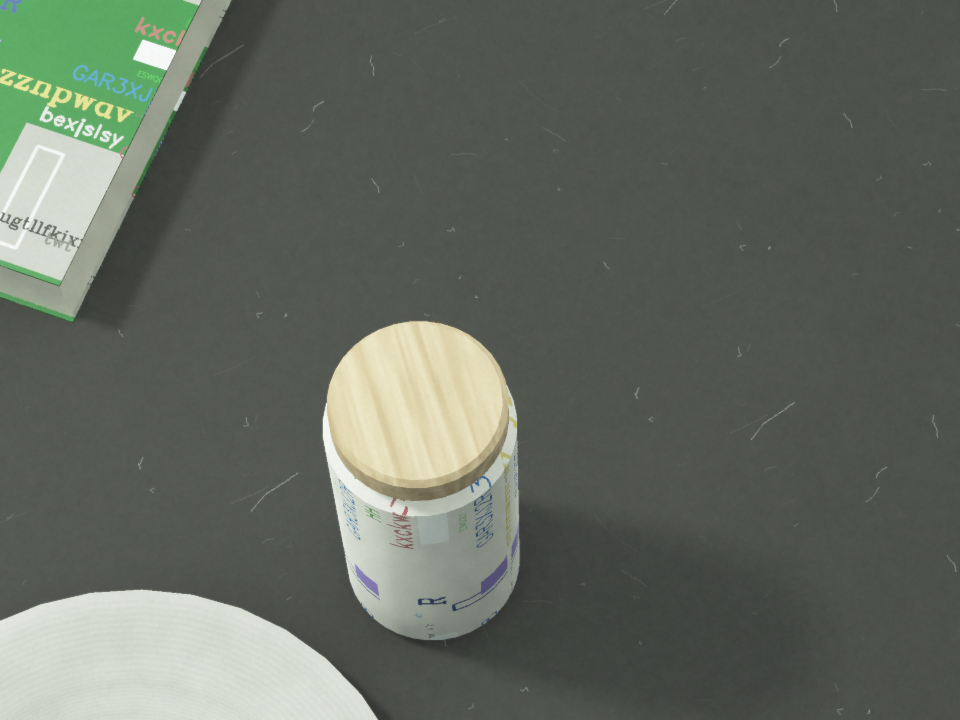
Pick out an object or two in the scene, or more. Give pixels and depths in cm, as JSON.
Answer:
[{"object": "jar", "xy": [425, 478], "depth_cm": 85.3}]

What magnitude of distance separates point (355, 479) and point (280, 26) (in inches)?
11.47

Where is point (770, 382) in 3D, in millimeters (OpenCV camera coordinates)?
(112, 9, 1029)

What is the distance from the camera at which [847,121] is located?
1076 millimetres

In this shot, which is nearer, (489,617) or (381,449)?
(381,449)

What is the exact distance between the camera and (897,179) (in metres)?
1.065

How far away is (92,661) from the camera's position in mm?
976

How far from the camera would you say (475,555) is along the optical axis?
0.916 m

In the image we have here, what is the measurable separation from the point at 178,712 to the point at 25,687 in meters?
0.056

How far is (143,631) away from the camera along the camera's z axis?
97.8cm

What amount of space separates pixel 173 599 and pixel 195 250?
0.499ft

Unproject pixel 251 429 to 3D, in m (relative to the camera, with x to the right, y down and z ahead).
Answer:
(-0.087, 0.027, 1.025)

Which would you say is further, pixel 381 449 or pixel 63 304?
pixel 63 304

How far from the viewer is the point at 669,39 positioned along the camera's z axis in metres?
1.094

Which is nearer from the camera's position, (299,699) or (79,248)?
(299,699)

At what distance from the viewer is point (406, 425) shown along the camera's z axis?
2.824 feet

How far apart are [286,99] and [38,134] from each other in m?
0.104

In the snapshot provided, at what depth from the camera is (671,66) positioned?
108.9cm
